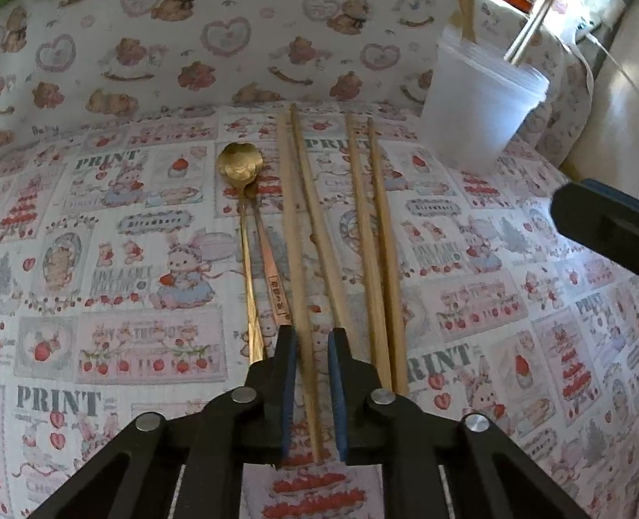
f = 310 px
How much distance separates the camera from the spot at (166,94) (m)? Somewhere near 0.202 m.
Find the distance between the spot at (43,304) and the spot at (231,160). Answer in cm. Around 13.7 cm.
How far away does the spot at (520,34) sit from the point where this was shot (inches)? Depth: 7.1 in.
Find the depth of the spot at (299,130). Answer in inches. Around 8.7 in.
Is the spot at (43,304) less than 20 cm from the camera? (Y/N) Y
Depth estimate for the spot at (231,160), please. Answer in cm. Maybe 17.3 cm.
